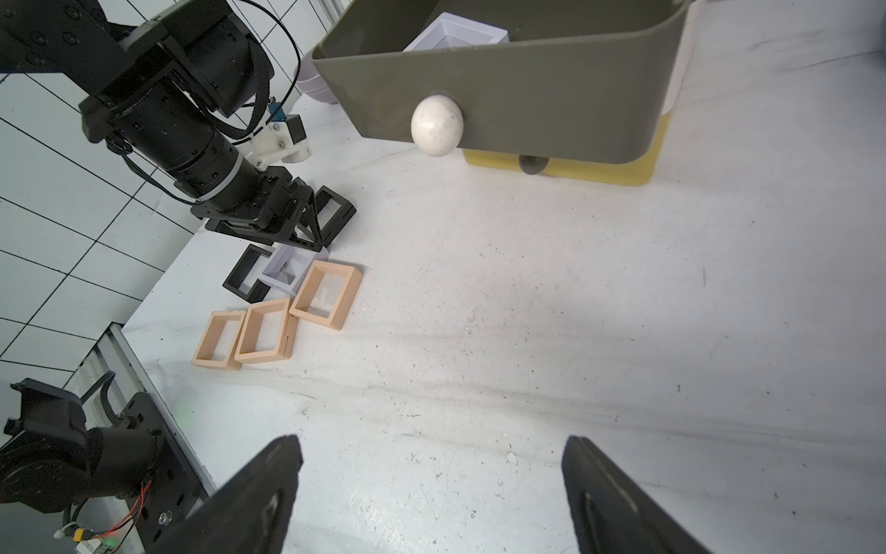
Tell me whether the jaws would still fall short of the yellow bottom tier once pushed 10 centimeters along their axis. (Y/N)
Y
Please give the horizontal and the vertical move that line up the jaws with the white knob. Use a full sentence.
Aiming the tool tip at the white knob without moving forward requires 0.2 centimeters right and 8.3 centimeters up.
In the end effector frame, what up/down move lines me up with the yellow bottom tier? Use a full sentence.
In the wrist view, the vertical jog that puts the tool tip in line with the yellow bottom tier is 3.9 centimeters up.
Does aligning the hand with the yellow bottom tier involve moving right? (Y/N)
Y
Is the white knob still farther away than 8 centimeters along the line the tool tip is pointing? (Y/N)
Y
